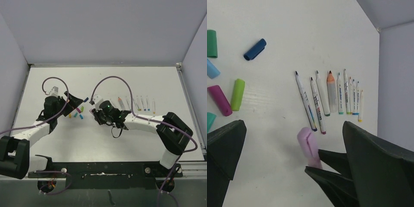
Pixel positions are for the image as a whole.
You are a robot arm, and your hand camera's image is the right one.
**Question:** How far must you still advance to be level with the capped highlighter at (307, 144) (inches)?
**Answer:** roughly 0.7 in

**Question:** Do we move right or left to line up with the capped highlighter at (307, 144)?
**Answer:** right

